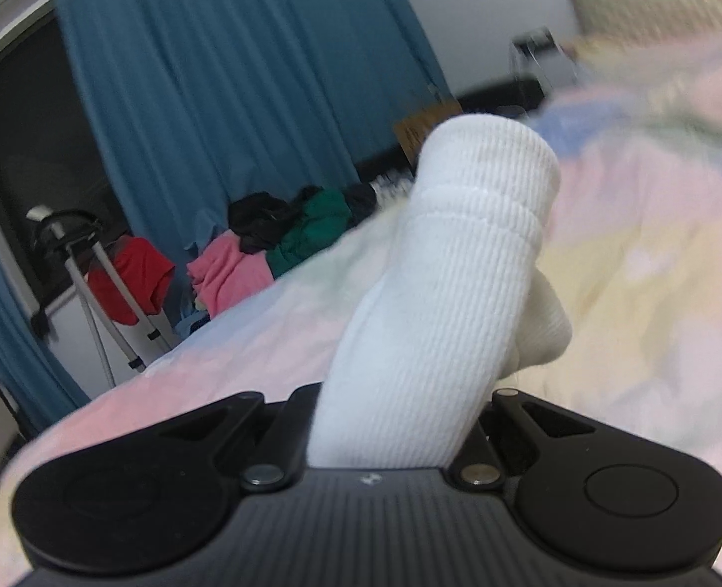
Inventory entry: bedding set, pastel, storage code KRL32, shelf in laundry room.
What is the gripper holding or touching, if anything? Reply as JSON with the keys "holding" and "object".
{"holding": true, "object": "white ribbed fabric item that looks like a sock"}

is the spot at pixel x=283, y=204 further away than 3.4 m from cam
No.

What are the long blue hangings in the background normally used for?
They are curtains, normally used to cover a window for privacy and to block light.

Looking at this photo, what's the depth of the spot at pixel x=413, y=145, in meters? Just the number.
1.45

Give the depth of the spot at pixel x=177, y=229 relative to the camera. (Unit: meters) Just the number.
1.47

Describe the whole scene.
The view is tilted and shows a room with a bed covered in soft pastel colours, with a black gripper and a white ribbed fabric item in the foreground. Behind the bed are long blue curtains and a pile of pink, green and dark cloth. A red cloth and a metal-legged frame stand on the left.

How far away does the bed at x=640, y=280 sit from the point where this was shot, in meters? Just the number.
0.28

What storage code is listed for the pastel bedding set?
The storage code listed is KRL32.

